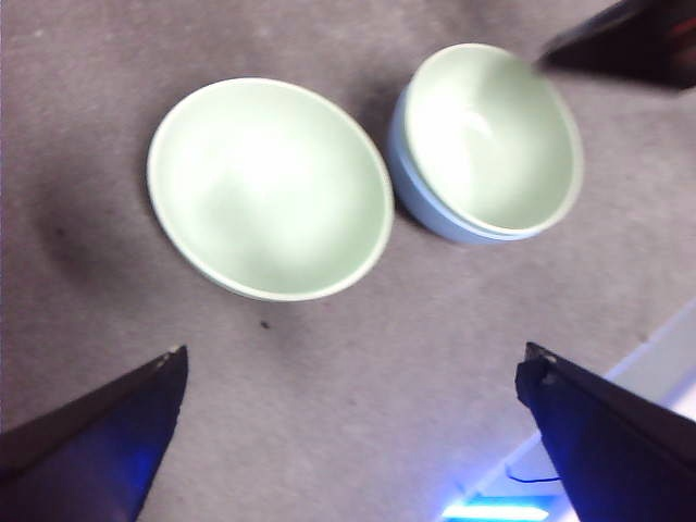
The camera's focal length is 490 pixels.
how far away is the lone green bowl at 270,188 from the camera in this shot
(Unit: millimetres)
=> 328 mm from the camera.
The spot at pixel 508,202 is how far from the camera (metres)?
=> Roughly 0.382 m from the viewpoint.
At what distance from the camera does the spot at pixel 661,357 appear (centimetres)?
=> It's roughly 42.7 cm from the lens.
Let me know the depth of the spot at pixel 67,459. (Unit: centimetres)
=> I'd estimate 8.3 cm.
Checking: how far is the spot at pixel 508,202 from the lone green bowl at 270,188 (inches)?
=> Around 7.2 in, point to point.
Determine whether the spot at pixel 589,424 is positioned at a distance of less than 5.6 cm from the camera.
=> no
